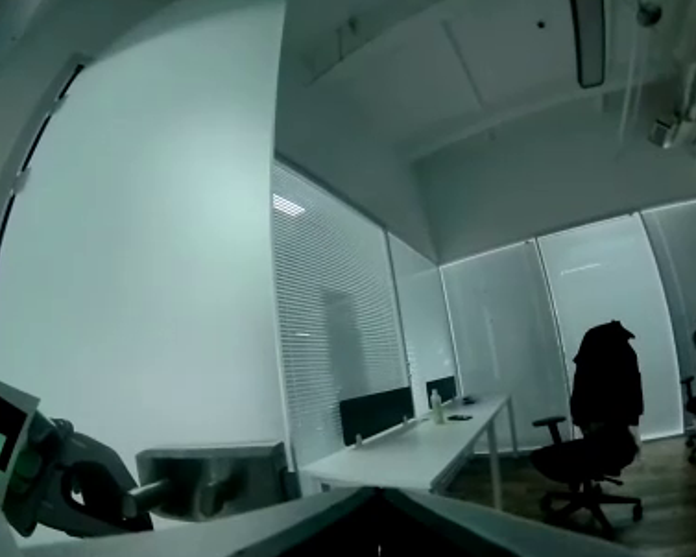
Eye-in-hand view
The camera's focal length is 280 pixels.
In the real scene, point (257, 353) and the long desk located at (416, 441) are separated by 811 mm, point to point.
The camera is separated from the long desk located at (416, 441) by 1095 mm.
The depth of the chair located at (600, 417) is 1019 mm.
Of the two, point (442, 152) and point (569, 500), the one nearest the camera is point (569, 500).
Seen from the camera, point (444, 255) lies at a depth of 3021 mm.
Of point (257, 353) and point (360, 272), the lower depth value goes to point (257, 353).
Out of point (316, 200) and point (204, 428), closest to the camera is point (204, 428).
